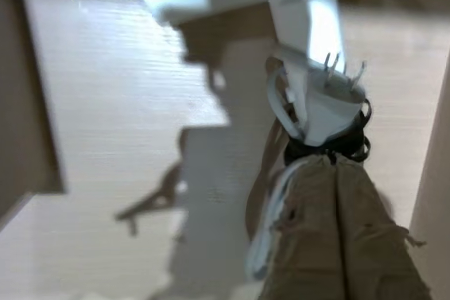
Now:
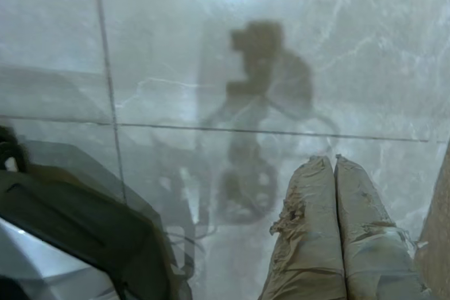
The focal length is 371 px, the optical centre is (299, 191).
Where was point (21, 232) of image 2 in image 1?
out of view
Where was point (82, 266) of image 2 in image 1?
out of view
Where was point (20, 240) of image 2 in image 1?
out of view
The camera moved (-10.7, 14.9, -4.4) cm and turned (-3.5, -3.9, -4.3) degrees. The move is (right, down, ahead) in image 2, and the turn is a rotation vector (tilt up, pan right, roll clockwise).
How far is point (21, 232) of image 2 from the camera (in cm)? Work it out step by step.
In image 1: out of view, so can't triangulate
Depth by eye ≈ 40.1 cm
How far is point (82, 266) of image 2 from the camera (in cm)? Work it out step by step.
In image 1: out of view, so can't triangulate
Depth by eye ≈ 44.0 cm
